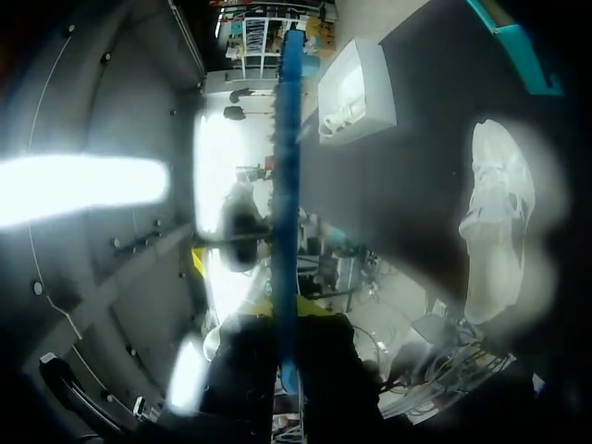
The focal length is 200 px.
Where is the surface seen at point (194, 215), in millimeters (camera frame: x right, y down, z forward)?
(-2464, -222, 4673)

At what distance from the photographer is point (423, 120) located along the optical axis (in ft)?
1.05

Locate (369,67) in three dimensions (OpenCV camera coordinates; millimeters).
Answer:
(217, -425, 366)

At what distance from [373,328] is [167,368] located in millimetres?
4051

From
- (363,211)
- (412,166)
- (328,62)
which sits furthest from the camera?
(328,62)

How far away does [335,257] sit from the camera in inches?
79.58

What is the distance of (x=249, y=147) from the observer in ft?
14.69

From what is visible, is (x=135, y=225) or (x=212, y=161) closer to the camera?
(x=135, y=225)

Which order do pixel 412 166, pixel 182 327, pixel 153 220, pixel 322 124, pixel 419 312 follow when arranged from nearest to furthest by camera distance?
1. pixel 412 166
2. pixel 322 124
3. pixel 419 312
4. pixel 153 220
5. pixel 182 327

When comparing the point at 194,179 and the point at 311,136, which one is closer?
the point at 311,136

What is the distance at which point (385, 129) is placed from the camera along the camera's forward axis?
1.529 feet

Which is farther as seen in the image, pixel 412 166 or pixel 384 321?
pixel 384 321

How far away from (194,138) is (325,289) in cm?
457.1

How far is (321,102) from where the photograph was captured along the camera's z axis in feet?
2.30

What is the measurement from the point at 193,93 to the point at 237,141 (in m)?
1.98

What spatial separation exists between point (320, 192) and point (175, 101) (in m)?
4.92

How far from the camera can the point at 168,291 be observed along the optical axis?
353.8cm

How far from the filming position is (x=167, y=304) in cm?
339.4

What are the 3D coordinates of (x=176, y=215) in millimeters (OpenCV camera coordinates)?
(-2799, -233, 4263)

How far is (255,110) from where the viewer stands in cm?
425.6

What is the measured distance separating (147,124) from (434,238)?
435.6 cm

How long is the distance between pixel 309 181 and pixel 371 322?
1.63 meters

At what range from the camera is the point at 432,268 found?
0.34m
